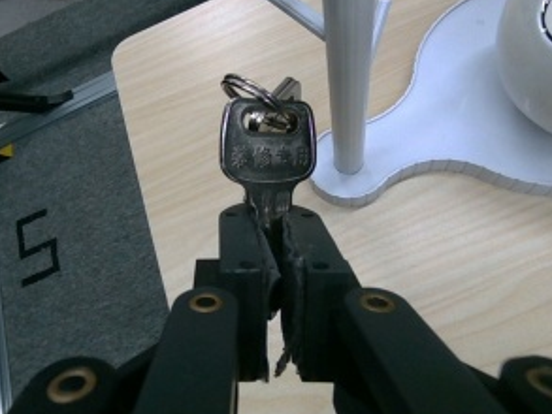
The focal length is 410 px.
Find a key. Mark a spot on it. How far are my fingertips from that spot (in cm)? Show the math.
Where the fingertips would meet: pixel (268, 236), depth ≈ 11.4 cm
Key: pixel (268, 159), depth ≈ 11.5 cm
Forward = object depth - fingertip depth = 11.5 - 11.4 = 0.1 cm
Right of the fingertips ≈ 0.0 cm
Down from the fingertips ≈ -2.2 cm
Straight-line distance = sqrt(forward^2 + right^2 + down^2) = sqrt(0.1^2 + 0.0^2 + (-2.2)^2) = 2.2 cm
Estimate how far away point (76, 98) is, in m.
1.268
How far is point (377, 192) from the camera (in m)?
0.283
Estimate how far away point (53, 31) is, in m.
1.433
